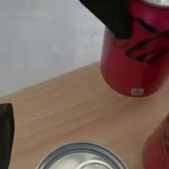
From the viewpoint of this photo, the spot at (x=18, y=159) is 27.6 centimetres away.
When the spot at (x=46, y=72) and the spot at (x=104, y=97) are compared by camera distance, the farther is the spot at (x=46, y=72).
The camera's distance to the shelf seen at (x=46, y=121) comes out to 29.4 centimetres.
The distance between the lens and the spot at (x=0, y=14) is 41.5 centimetres.
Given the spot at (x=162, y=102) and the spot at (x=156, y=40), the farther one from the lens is the spot at (x=162, y=102).
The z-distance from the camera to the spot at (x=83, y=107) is 30.2 centimetres.
